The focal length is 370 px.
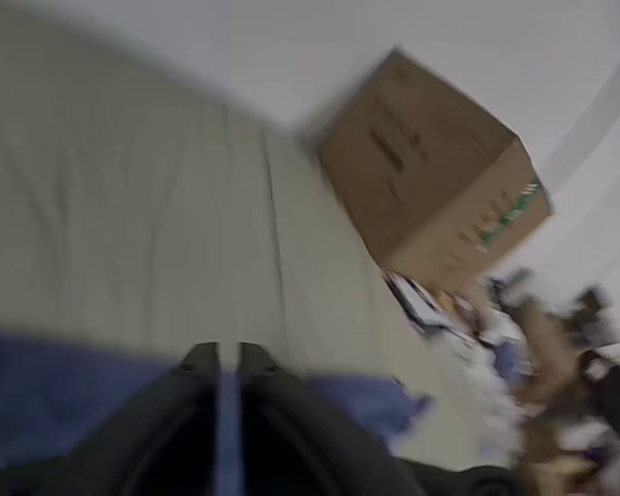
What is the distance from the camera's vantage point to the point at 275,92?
1149mm

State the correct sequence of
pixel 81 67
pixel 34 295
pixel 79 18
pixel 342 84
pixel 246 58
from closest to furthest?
pixel 34 295 → pixel 81 67 → pixel 79 18 → pixel 246 58 → pixel 342 84

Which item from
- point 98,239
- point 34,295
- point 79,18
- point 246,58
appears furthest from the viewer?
point 246,58

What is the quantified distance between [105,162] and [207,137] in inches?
12.25

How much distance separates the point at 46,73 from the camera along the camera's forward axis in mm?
438

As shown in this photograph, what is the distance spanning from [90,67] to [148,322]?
526mm

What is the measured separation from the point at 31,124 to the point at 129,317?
29.5 centimetres

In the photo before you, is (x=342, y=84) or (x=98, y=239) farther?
(x=342, y=84)

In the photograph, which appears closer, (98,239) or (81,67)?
(98,239)

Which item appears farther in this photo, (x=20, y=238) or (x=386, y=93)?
(x=386, y=93)

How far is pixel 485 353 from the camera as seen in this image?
938 millimetres

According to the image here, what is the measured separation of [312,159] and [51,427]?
1049 mm

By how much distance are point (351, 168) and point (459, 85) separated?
27.05 inches

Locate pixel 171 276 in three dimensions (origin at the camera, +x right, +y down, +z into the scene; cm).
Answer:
(-16.2, 3.7, 41.3)

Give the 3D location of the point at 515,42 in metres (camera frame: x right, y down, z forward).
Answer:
(0.935, -0.814, 1.277)

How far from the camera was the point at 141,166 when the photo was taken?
48.9 cm

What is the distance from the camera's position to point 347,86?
1219 mm

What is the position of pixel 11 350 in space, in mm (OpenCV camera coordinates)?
(-230, 94, 220)

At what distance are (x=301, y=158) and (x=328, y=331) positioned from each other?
2.069 feet

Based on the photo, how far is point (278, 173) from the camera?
86.5cm

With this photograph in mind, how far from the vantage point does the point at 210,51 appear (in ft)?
3.149

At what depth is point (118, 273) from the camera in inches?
13.93

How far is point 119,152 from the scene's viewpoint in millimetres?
468
